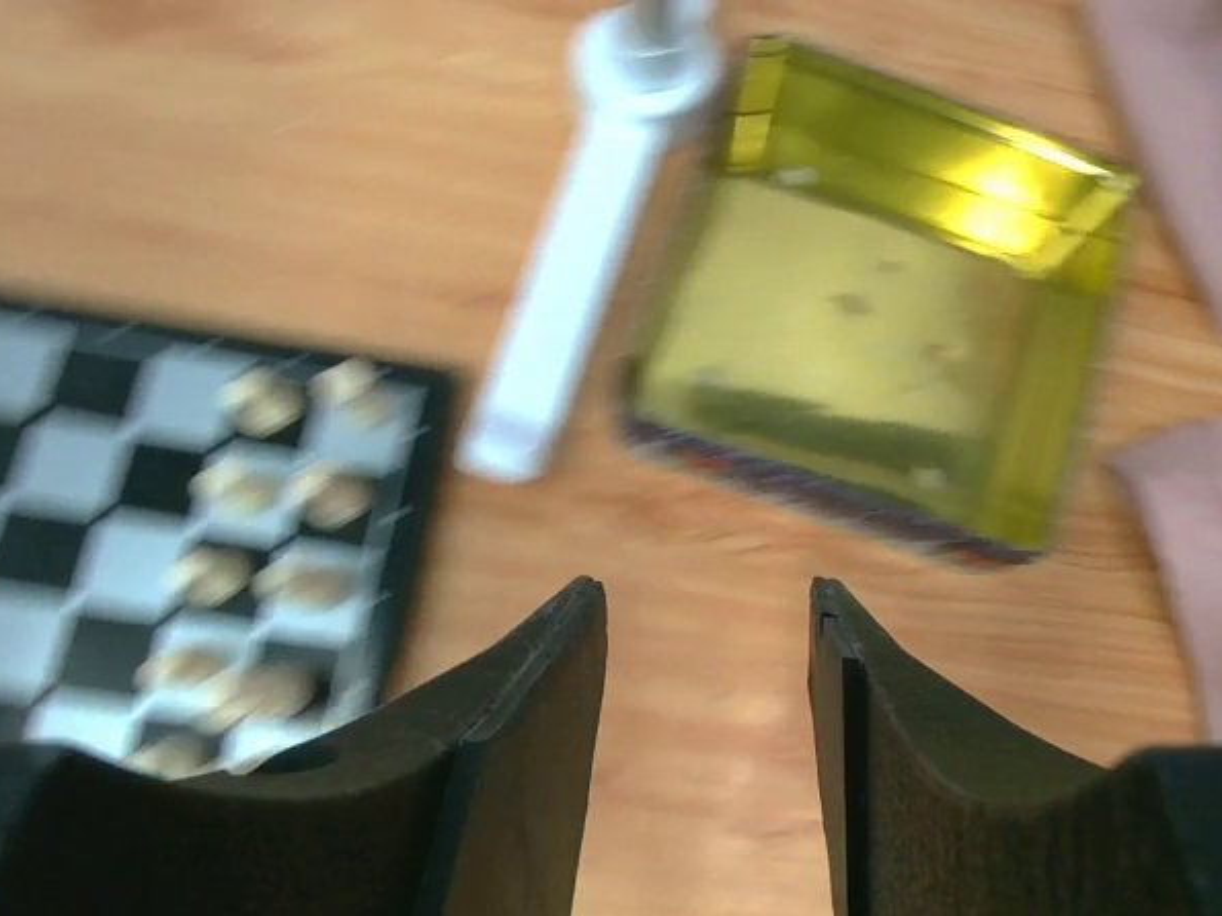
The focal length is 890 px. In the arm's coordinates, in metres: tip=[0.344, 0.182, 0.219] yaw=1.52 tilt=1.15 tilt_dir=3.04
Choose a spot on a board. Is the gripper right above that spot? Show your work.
Board: at (56, 426)
Spot straight below the gripper: (665, 680)
Gap right in the picture ≈ -0.223 m
Gap up in the picture ≈ 0.086 m
Picture right, in the arm's axes = (cos(yaw), sin(yaw)) = (cos(1.52), sin(1.52)) = (0.051, 0.999)
Picture up, in the arm's axes = (-sin(yaw), cos(yaw)) = (-0.999, 0.051)
Move = gap right × picture right + gap up × picture up = -0.223 × (0.051, 0.999) + 0.086 × (-0.999, 0.051) = (-0.097, -0.218) m
Goal = tip + move = (0.344, 0.182) + (-0.097, -0.218) = (0.247, -0.036) m
Length of the move = √((-0.097)² + (-0.218)²) = 0.239 m
Lined up (within 0.02 m)? 0.239 ≥ 0.02, so no
